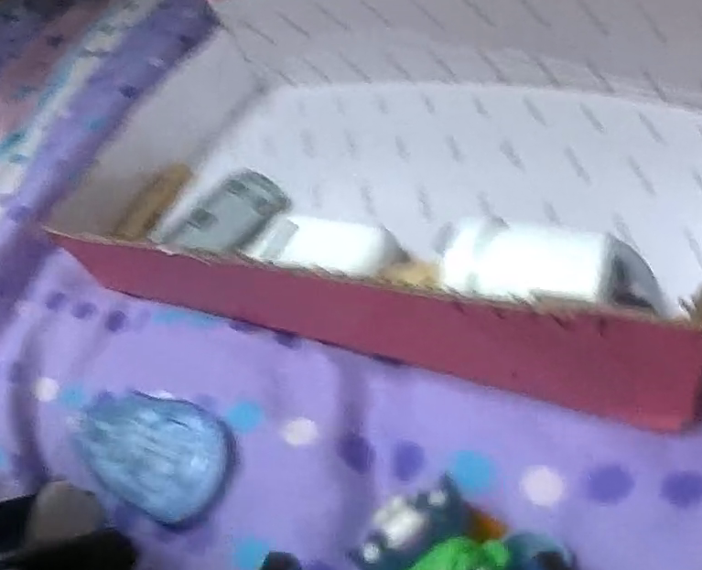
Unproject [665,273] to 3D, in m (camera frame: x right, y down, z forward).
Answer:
(0.105, -0.009, 0.172)

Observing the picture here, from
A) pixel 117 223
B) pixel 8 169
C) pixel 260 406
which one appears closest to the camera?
pixel 260 406

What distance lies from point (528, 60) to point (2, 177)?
0.39m

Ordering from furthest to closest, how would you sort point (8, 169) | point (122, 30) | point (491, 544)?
1. point (122, 30)
2. point (8, 169)
3. point (491, 544)

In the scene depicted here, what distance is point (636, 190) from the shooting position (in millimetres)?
200

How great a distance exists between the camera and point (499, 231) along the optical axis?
15.5 cm

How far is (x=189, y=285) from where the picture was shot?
21.1 centimetres

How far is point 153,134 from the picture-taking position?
29.9 cm

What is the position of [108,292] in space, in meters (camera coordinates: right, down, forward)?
(-0.122, -0.002, 0.269)

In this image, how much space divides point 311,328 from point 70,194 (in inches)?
6.35

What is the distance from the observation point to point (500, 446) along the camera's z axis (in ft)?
0.50

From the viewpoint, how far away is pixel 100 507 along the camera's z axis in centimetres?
18.2

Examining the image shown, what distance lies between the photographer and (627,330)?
0.373 ft

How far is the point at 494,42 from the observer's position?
0.833ft

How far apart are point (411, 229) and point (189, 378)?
102 millimetres

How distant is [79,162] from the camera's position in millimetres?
334

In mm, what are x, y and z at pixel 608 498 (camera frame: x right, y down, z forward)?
(67, 53, 128)

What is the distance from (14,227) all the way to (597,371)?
0.31 meters

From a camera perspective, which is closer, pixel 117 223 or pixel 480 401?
pixel 480 401

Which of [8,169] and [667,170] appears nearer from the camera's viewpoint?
[667,170]

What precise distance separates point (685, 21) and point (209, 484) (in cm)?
25.0

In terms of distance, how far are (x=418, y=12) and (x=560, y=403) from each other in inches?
8.07

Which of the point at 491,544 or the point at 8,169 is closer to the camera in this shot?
the point at 491,544
